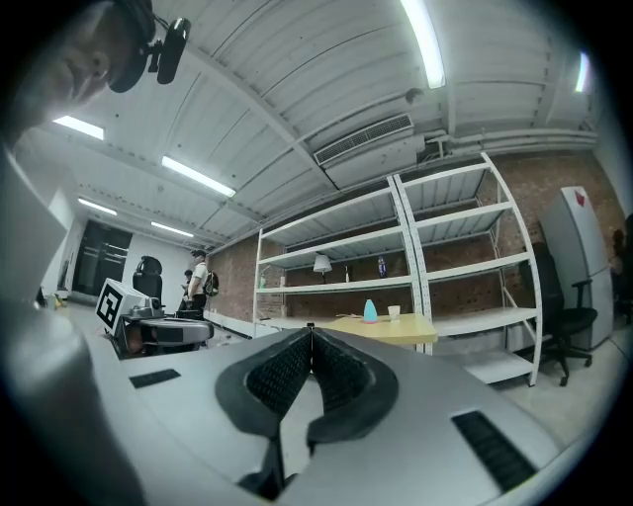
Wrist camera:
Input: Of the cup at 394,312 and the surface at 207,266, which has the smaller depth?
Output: Closer: the cup at 394,312
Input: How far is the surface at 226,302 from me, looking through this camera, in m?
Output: About 3.75 metres from the camera.
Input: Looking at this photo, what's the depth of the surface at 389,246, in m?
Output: It's about 1.60 metres away.
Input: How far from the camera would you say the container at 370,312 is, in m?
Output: Depth: 0.83 metres.
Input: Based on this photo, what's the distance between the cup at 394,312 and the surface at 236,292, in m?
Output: Estimated: 3.68 metres.
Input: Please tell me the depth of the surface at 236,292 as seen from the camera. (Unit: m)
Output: About 3.49 metres from the camera.
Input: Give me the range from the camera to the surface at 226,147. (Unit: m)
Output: Maybe 1.68 metres.
